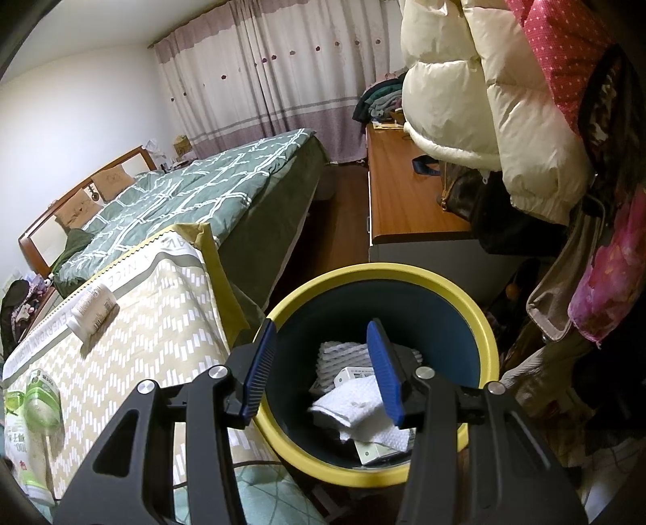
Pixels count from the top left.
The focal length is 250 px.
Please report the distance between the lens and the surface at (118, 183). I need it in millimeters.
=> Approx. 1809 millimeters
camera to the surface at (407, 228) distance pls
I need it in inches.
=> Approx. 21.7 inches
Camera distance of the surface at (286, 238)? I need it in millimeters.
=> Approx. 1160 millimeters
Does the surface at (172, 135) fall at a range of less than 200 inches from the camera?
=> Yes
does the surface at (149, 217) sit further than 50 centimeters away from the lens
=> Yes
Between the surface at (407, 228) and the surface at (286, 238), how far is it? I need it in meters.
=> Approx. 0.711 meters
